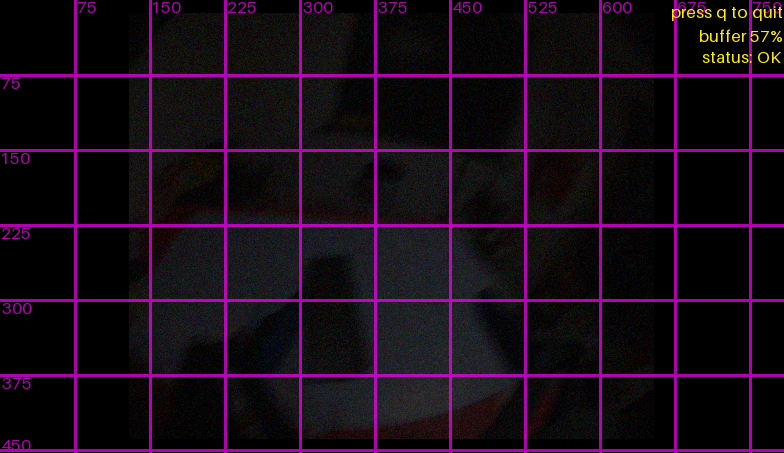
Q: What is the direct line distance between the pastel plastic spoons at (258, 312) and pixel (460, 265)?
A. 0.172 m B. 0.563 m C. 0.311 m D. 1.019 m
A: B.
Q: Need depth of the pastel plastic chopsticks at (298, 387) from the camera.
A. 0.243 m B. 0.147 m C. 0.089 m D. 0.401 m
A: A.
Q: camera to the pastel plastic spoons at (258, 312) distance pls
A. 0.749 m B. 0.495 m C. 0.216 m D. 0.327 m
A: D.
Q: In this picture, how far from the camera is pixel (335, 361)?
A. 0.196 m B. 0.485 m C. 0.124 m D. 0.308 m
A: D.
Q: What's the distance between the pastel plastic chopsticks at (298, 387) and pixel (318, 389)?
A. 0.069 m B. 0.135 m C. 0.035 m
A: C.
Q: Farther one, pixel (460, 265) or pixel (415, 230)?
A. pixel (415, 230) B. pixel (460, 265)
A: A.
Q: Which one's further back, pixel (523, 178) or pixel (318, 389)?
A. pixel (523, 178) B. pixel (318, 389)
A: A.
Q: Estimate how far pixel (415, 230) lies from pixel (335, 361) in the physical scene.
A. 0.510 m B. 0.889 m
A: A.
